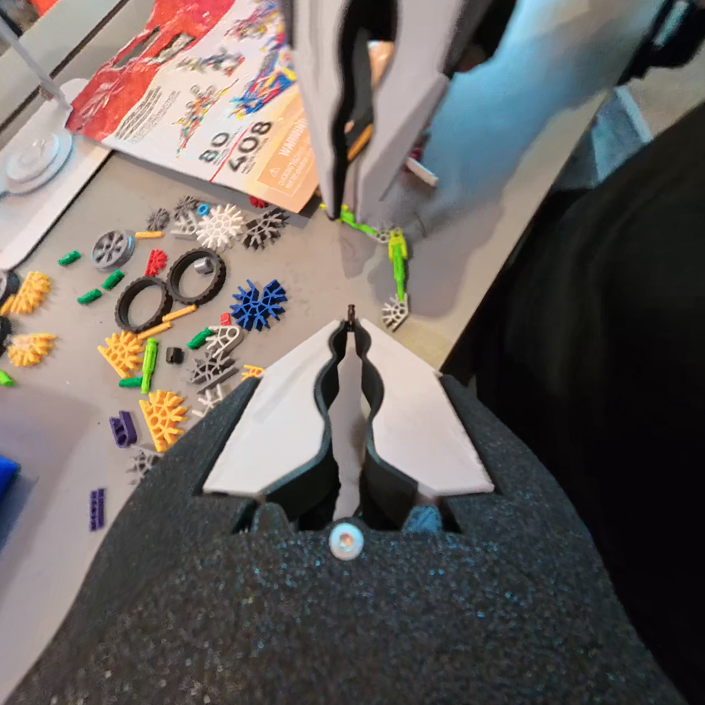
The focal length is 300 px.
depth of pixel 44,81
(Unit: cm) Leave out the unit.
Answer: 29.7
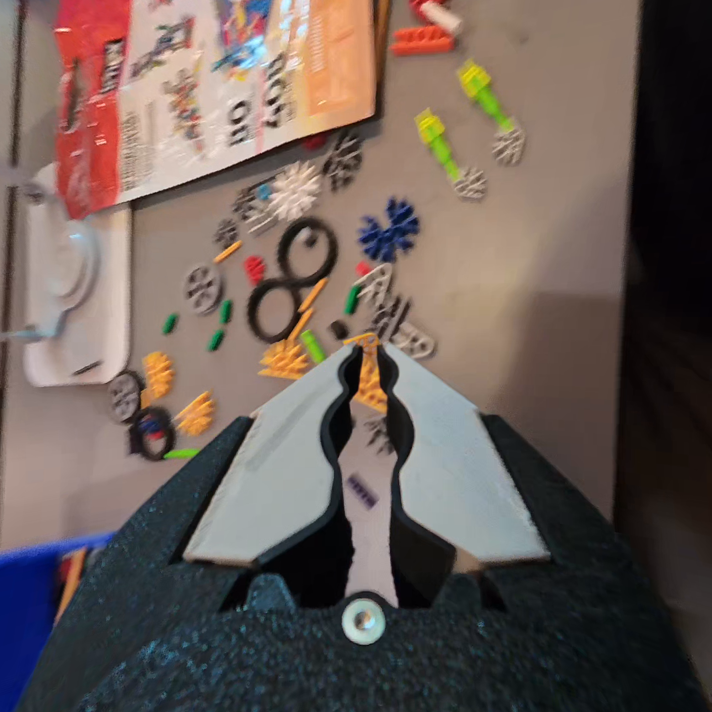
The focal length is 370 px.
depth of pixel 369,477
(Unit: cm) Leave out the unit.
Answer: 21.7
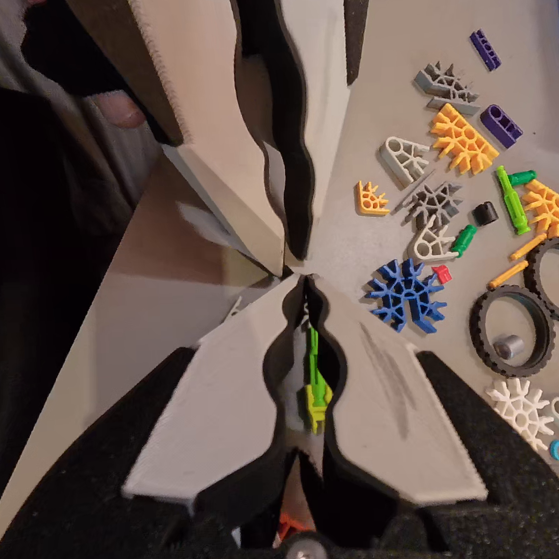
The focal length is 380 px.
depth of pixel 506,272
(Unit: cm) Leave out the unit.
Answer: 18.2
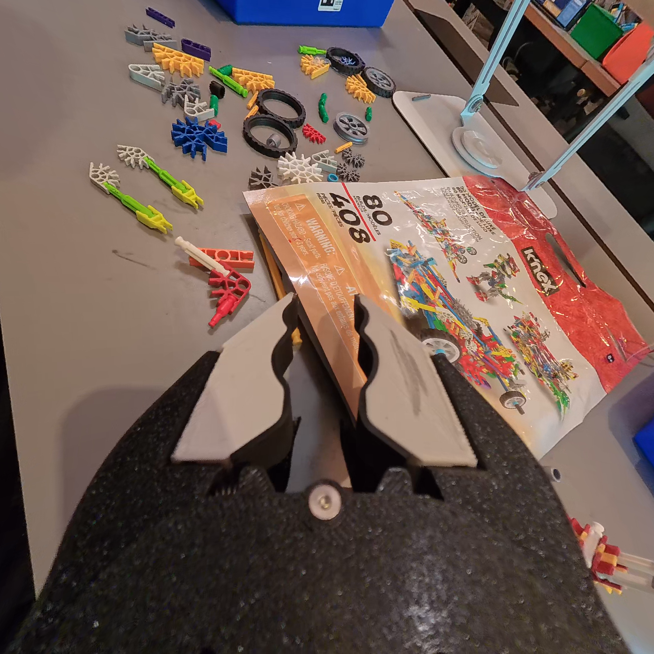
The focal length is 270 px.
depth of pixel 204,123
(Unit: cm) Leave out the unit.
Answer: 21.8
